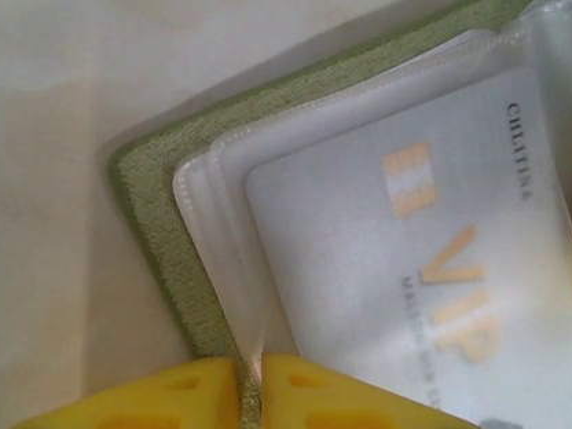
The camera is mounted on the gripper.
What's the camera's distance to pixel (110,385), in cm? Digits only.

8.5

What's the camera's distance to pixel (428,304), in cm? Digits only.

10.2

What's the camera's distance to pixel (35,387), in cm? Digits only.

7.9

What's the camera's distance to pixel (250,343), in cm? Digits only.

9.2

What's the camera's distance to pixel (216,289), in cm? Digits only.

8.8

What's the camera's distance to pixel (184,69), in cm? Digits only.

8.0

